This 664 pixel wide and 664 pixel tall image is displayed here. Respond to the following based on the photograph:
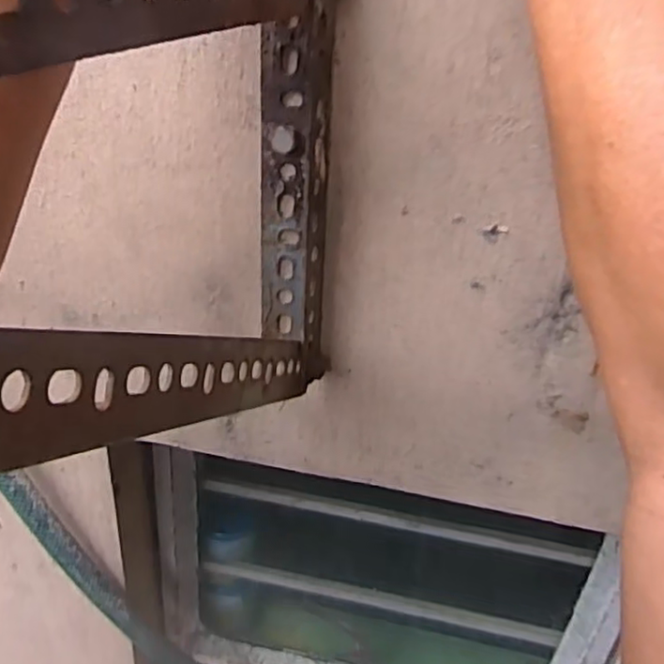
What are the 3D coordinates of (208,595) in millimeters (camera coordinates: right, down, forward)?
(-141, 300, 724)

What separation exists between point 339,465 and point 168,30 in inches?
13.08

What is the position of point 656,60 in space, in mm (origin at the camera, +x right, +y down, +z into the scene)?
(94, -79, 206)

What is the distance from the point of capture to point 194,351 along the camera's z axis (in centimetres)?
24.6

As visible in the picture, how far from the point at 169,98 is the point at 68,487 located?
1.090ft

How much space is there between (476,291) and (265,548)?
414 mm

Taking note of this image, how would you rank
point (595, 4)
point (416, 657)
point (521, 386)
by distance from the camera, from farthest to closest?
1. point (416, 657)
2. point (521, 386)
3. point (595, 4)

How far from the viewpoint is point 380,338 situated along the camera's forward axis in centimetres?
41.3

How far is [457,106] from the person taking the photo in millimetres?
345

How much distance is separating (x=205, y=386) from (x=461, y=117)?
7.70 inches

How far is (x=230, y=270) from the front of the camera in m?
0.411

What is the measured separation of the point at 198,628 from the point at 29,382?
0.665m

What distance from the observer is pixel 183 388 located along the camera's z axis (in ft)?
0.781

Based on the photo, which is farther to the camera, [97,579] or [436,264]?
[97,579]

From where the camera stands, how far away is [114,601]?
0.568m

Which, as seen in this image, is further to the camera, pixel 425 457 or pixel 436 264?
pixel 425 457

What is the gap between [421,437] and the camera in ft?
1.452

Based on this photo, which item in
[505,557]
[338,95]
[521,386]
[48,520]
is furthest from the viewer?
[505,557]

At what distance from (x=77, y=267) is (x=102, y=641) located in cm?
40.9

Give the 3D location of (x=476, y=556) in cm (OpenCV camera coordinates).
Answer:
(13.7, 21.4, 62.4)

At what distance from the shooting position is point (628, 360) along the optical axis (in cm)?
22.6

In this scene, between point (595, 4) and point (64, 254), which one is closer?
point (595, 4)

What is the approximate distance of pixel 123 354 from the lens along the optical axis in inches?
7.68
